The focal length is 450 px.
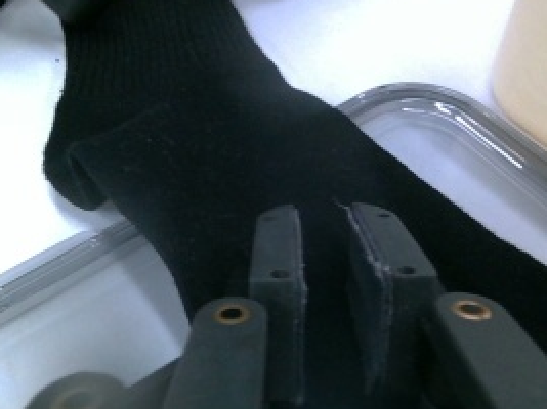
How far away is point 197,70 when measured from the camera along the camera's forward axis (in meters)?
0.162

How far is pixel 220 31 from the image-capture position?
176mm

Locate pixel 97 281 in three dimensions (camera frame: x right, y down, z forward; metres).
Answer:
(-0.048, 0.021, 0.121)

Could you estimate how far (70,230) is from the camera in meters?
0.134

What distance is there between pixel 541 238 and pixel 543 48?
0.053 m

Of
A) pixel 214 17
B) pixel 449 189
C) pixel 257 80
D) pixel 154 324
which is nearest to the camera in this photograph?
pixel 154 324

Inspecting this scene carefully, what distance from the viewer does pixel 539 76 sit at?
128 mm

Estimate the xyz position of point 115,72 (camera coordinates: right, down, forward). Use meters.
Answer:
(-0.057, -0.048, 0.163)

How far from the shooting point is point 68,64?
0.169 meters

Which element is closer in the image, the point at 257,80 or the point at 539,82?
the point at 539,82

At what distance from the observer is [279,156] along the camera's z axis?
0.130m

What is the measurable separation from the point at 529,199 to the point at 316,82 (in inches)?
3.23

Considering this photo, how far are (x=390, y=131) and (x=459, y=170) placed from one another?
26mm

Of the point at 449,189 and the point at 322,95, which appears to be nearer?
the point at 449,189

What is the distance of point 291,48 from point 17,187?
111mm

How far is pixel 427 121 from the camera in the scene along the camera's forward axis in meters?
0.148

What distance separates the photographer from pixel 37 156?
153 mm

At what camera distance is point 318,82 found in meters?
0.165

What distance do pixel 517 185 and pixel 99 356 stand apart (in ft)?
0.414

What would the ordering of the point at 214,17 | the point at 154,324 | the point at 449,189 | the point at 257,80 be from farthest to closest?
the point at 214,17 → the point at 257,80 → the point at 449,189 → the point at 154,324

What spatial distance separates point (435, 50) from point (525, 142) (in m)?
0.054

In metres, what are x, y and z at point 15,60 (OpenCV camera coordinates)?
(-0.105, -0.059, 0.184)

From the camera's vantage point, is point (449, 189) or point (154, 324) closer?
point (154, 324)
